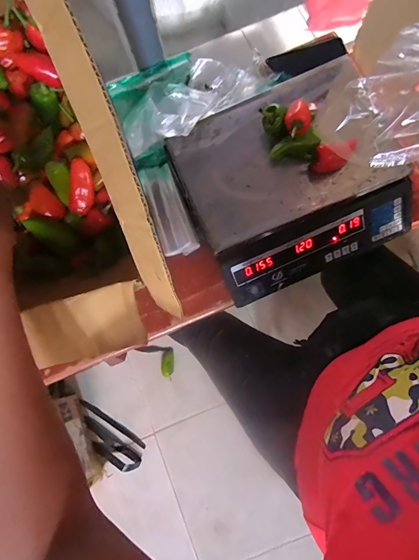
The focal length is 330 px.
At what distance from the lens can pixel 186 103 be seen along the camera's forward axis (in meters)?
0.602

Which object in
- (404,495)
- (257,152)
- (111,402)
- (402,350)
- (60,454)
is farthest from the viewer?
(111,402)

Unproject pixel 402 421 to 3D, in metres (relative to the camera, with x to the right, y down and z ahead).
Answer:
(0.132, 0.096, 0.224)

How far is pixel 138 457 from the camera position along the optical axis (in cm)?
99.2

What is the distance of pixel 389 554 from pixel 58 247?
49.9 cm

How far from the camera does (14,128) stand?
47.6 centimetres

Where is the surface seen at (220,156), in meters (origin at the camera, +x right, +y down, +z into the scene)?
(0.019, -0.209, 0.555)

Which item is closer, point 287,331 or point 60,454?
point 60,454

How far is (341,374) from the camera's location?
0.399 metres

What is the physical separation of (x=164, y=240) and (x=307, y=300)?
591mm

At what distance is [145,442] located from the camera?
3.283 ft

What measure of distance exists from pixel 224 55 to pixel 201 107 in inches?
31.19

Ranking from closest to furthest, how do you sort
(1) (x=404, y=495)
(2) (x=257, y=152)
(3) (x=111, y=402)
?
1. (1) (x=404, y=495)
2. (2) (x=257, y=152)
3. (3) (x=111, y=402)

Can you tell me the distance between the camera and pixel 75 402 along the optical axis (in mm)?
1016

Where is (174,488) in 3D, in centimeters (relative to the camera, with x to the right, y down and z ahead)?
(-10.4, 62.0, 97.9)

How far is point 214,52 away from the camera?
1.200 metres

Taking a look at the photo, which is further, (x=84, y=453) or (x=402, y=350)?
(x=84, y=453)

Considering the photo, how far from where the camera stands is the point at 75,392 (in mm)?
1041

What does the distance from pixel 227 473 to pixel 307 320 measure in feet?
1.712

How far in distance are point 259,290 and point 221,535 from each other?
0.792m

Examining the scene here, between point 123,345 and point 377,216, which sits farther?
point 377,216

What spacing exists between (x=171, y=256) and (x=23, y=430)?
1.337ft

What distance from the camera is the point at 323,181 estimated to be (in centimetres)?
52.0
